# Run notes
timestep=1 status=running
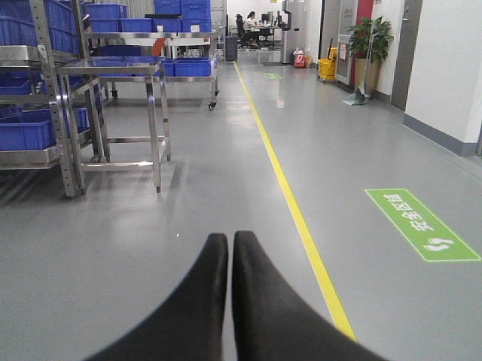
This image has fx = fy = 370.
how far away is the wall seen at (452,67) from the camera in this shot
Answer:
The estimated depth of the wall seen at (452,67) from the camera is 2.96 m.
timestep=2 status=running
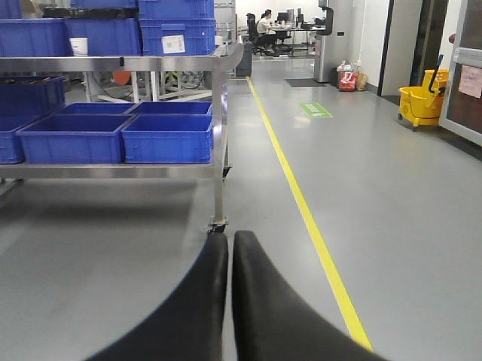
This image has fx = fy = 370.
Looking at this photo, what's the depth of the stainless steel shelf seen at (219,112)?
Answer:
The distance from the camera to the stainless steel shelf seen at (219,112) is 1.55 m.
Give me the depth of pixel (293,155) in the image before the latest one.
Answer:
The estimated depth of pixel (293,155) in the image before the latest one from the camera is 2.93 m.
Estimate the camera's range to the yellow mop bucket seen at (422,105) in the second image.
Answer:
The yellow mop bucket seen at (422,105) in the second image has a depth from the camera of 3.42 m.
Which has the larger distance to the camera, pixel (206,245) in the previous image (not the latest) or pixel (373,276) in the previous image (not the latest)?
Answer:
Of pixel (206,245) in the previous image (not the latest) and pixel (373,276) in the previous image (not the latest), the more distant from the viewpoint is pixel (373,276) in the previous image (not the latest).
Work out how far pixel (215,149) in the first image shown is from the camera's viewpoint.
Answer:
Relative to the camera, pixel (215,149) in the first image shown sits at a depth of 3.07 m.
